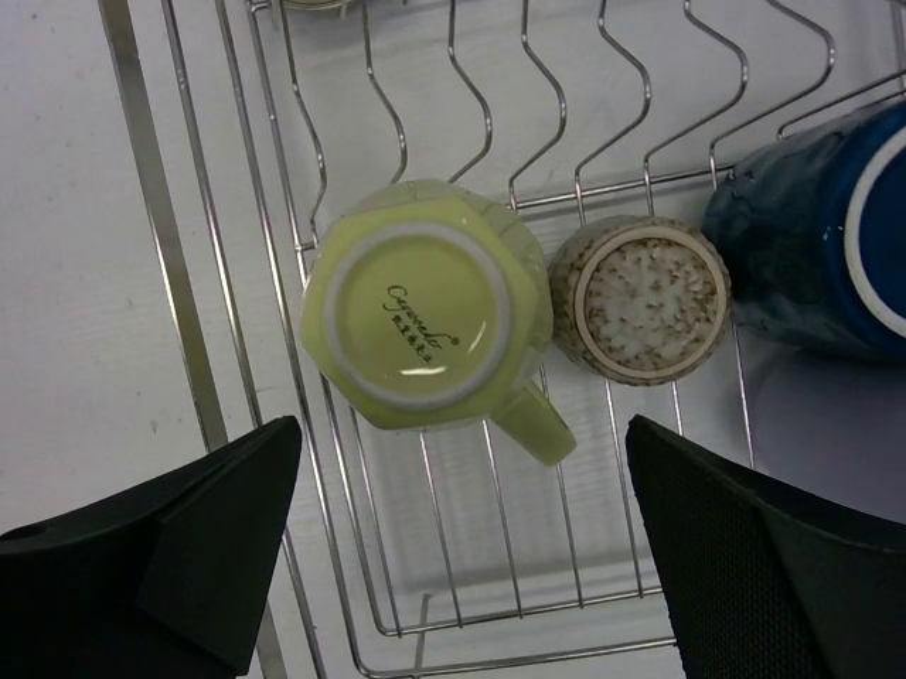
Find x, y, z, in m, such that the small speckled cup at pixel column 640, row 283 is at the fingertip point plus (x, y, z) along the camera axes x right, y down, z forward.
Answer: (0.068, -0.042, 0.061)
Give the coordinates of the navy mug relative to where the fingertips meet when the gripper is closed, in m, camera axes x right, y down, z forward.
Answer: (0.106, -0.057, 0.018)
